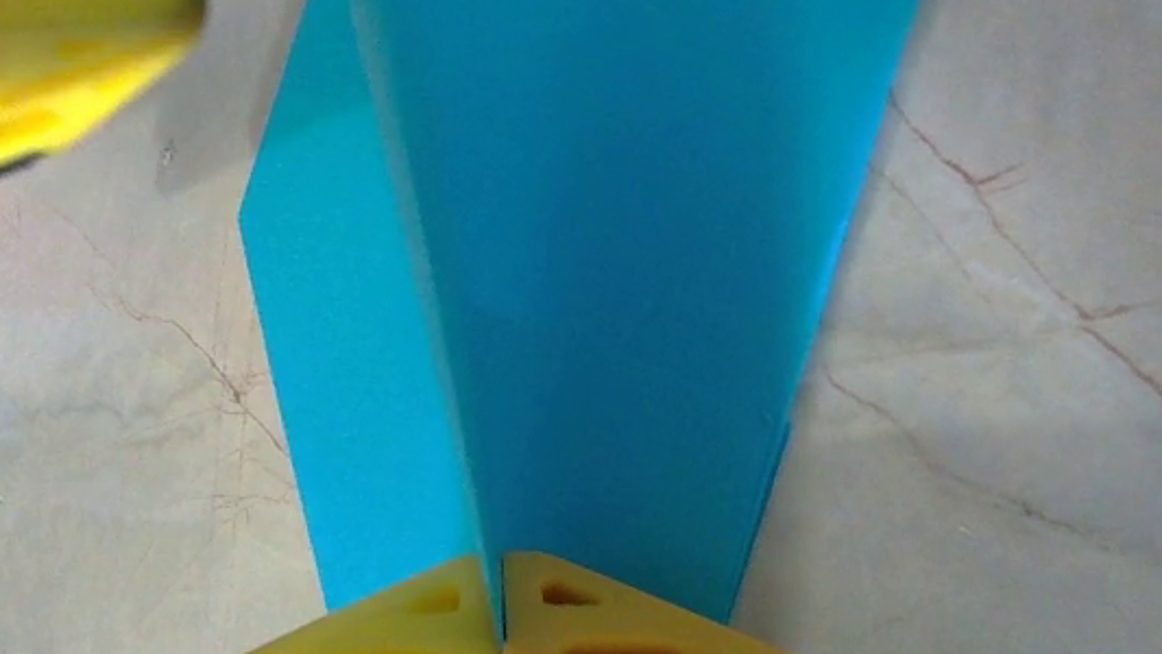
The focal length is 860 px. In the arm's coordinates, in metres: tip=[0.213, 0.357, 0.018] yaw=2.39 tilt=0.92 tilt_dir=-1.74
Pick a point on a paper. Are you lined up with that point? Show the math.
Paper: at (631, 123)
Going straight down, the gripper lands at: (542, 597)
Gap right in the image ≈ 0.017 m
Gap up in the image ≈ 0.052 m
Image right, in the arm's axes = (cos(yaw), sin(yaw)) = (cos(2.39), sin(2.39)) = (-0.731, 0.683)
Image up, in the arm's axes = (-sin(yaw), cos(yaw)) = (-0.683, -0.731)
Move = gap right × image right + gap up × image up = 0.017 × (-0.731, 0.683) + 0.052 × (-0.683, -0.731) = (-0.048, -0.026) m
New position = tip + move = (0.213, 0.357) + (-0.048, -0.026) = (0.165, 0.331) m
Length of the move = √((-0.048)² + (-0.026)²) = 0.055 m
Lined up (within 0.02 m)? 0.055 ≥ 0.02, so no
